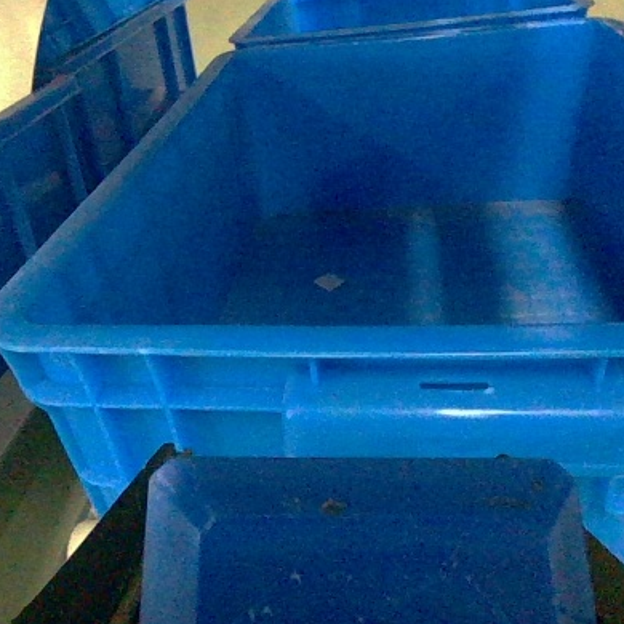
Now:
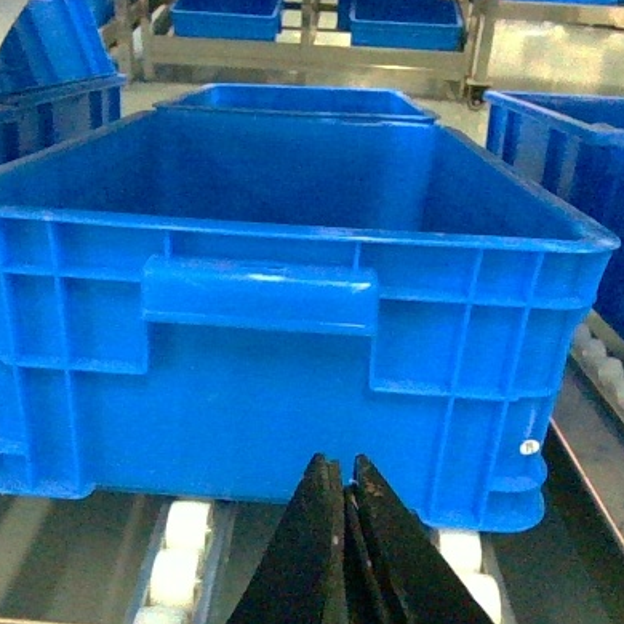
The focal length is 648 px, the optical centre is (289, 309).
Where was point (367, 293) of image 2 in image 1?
[620, 423]
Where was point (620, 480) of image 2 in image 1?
out of view
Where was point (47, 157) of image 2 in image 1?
[125, 181]
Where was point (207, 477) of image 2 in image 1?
hidden
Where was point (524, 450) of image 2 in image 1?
out of view
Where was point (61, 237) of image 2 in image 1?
[167, 366]
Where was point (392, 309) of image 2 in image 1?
out of view
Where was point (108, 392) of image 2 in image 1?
hidden
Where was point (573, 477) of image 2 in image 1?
out of view
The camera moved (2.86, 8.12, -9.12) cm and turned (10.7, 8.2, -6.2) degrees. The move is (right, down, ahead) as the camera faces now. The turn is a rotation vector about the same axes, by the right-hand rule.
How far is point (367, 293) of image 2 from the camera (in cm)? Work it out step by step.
Match in image 1: (620, 423)
Lens distortion: small
Corrected for the turn = (620, 423) rotated by (-10.7, -8.2, 6.2) degrees = (505, 573)
Shift in y = 573 - 293 = 280 px
Pixels from centre = 573 - 309 = 264 px
Depth = (focal length · move down - pixels from centre · move ahead) / shift = (648 · 8.12 - 264 · (-9.12)) / 280 = (5261.76 - (-2407.68)) / 280 = 7669.44 / 280 = 27.4 cm
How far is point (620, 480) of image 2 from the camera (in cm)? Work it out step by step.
Match in image 1: out of view, so can't triangulate
Depth by eye ≈ 35.7 cm
